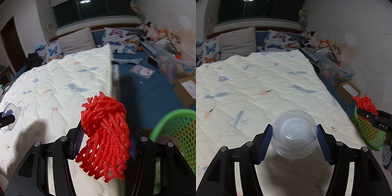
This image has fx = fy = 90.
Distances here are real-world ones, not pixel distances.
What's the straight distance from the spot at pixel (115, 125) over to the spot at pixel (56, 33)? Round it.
Approximately 267 cm
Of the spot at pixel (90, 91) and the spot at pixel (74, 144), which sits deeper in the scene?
The spot at pixel (90, 91)
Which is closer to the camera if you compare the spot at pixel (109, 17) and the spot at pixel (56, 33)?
The spot at pixel (109, 17)
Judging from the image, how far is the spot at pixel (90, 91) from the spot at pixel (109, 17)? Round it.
Approximately 219 cm
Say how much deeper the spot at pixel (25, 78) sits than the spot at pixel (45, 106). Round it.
Approximately 25 cm
